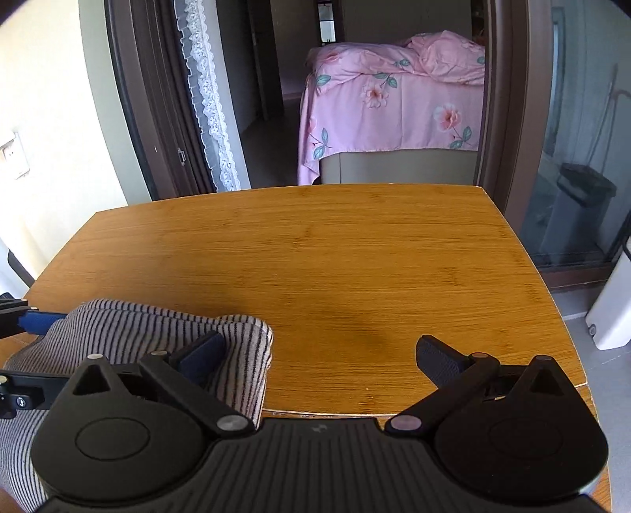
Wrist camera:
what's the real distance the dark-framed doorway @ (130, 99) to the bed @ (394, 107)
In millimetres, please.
881
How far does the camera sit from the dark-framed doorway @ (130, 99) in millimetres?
433
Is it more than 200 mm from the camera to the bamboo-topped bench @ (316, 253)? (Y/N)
Y
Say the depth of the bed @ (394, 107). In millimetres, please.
952
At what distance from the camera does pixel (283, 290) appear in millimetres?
218
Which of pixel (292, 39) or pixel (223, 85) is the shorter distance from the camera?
pixel (223, 85)
